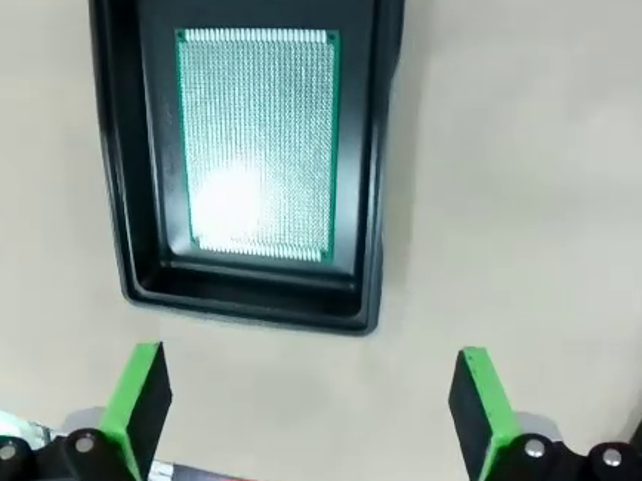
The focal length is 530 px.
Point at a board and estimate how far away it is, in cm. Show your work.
Pixel: (259, 144)
Endpoints: (184, 145), (336, 145)
Apparent size = 336 − 184 = 152 px
True size ≈ 7.9 cm
Distance from the camera = focal length × true size ÷ apparent size = 530 × 7.9 ÷ 152 = 27.5 cm
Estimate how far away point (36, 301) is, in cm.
34.8
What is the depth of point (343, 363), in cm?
31.1
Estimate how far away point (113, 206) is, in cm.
25.6
